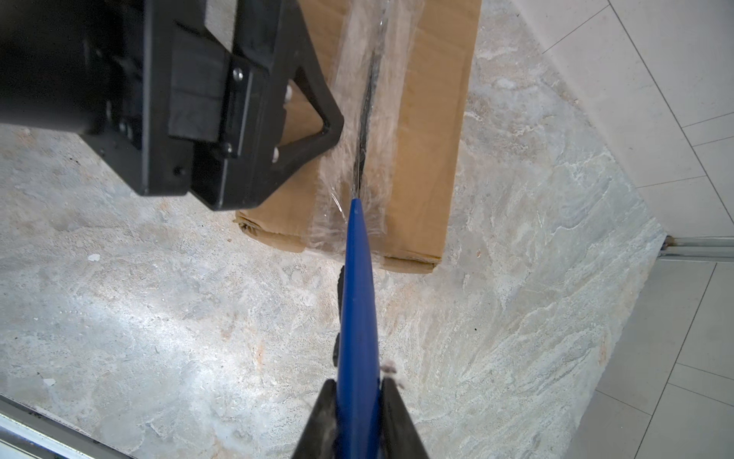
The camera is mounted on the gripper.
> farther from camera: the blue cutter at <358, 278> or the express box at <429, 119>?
I'd go with the express box.
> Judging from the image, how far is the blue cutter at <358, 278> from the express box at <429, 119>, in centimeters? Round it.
Estimated: 12 centimeters.
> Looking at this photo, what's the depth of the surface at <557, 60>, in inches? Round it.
Depth: 17 inches.
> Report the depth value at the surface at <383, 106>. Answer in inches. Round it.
About 6 inches from the camera.
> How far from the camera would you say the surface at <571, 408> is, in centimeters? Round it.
Maybe 43 centimeters.
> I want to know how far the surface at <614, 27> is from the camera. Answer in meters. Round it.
The depth is 0.36 meters.
